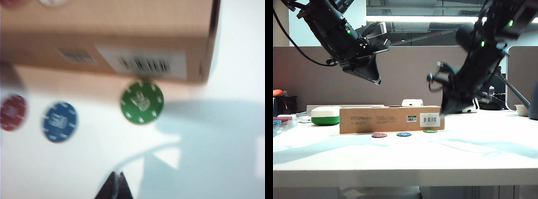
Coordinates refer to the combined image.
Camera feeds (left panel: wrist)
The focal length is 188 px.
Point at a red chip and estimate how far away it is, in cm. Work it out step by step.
Position in the image: (13, 112)
Opposite edges: (13, 94), (13, 130)
Size in the image = 130 - 94 = 36 px
True size ~ 3.7 cm
Distance = focal length * true size / size in the image = 188 * 3.7 / 36 = 19.3 cm
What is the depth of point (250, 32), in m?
0.141
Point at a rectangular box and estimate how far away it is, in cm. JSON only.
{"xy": [124, 33], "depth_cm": 10.3}
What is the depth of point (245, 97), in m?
0.135
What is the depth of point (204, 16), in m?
0.082
